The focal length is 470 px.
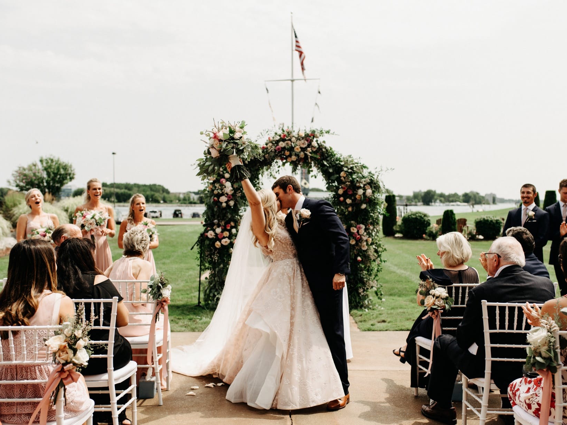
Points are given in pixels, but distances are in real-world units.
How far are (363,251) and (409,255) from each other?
9722 mm

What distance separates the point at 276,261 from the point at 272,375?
108 cm

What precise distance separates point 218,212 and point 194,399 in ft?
15.4

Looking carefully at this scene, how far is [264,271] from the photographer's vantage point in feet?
16.1

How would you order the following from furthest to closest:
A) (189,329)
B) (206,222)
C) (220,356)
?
(206,222), (189,329), (220,356)

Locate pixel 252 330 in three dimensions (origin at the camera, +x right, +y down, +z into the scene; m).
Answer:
(-0.31, 1.15, 4.61)

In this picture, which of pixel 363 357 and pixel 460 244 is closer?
pixel 460 244

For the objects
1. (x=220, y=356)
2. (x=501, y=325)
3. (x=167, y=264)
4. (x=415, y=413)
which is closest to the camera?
(x=501, y=325)

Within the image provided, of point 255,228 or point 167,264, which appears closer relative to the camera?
point 255,228

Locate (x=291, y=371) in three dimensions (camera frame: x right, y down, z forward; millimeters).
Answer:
(74, 1435, 4273)

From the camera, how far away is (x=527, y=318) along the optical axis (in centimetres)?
289

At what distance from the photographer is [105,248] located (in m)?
7.19

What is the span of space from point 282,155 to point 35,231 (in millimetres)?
4181

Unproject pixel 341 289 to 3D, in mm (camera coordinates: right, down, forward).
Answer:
(564, 755, 4614)

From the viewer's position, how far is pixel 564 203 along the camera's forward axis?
26.3 ft

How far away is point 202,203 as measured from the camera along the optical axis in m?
9.09

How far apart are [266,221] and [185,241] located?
17.9 m

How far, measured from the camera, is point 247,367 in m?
4.47

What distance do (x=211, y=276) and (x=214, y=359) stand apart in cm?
381

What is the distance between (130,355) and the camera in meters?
3.92

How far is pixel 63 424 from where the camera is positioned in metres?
2.85

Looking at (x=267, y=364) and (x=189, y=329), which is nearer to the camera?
(x=267, y=364)

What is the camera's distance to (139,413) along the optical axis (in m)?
4.28
